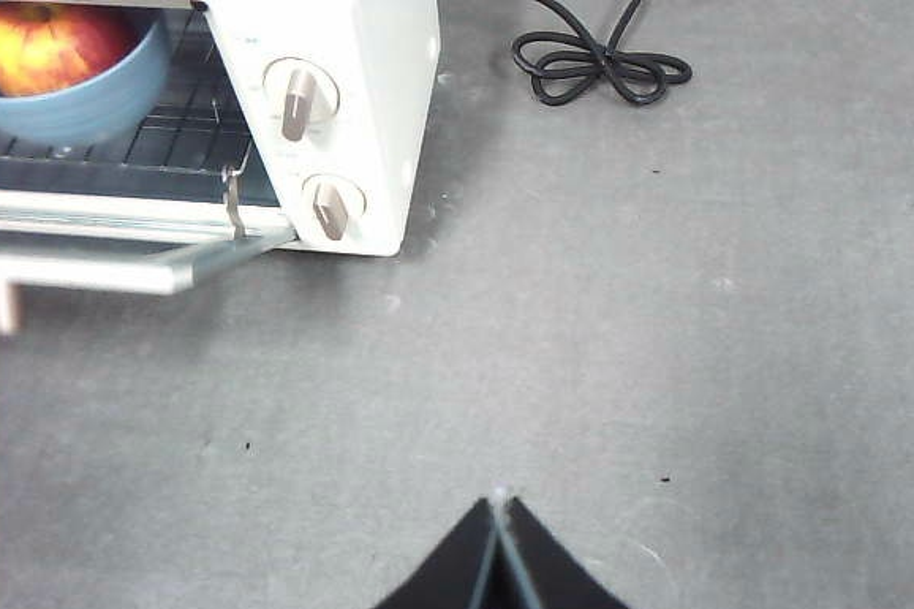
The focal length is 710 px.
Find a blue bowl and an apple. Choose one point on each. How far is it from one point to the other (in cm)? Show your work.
Blue bowl: at (103, 106), depth ~ 36.5 cm
Apple: at (40, 46), depth ~ 35.1 cm
Gap across the image ~ 3.5 cm
Depth gap = 36.5 - 35.1 = 1.4 cm
Total distance = sqrt(gap across the image**2 + depth gap**2) = sqrt(3.5**2 + 1.4**2) = 3.8 cm
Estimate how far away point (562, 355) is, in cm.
45.5
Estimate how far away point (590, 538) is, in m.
0.398
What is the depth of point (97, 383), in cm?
44.3
